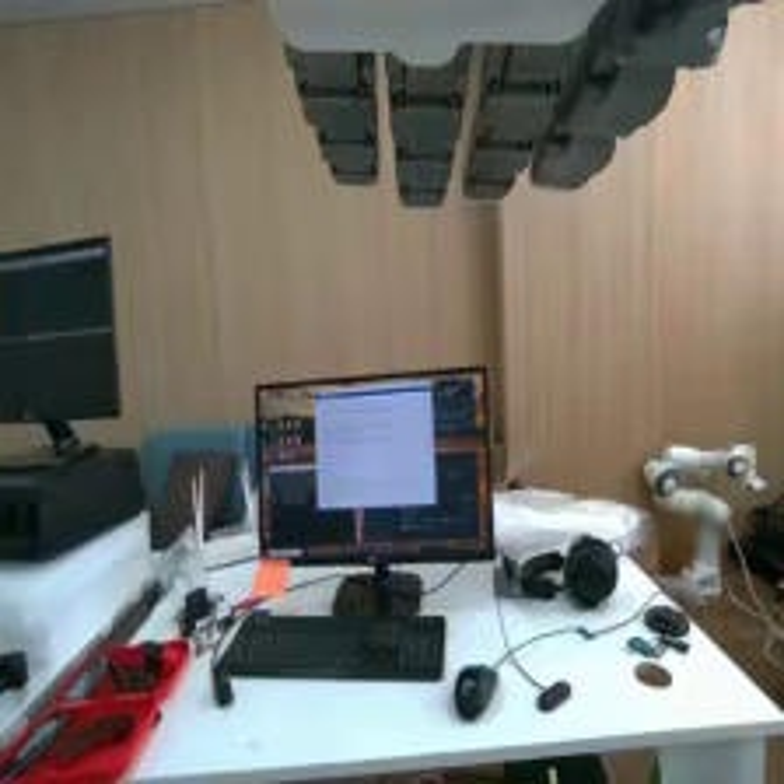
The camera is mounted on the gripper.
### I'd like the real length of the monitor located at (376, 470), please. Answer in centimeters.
52.4 cm end to end.

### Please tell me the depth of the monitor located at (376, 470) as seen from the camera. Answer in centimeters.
About 108.9 cm from the camera.

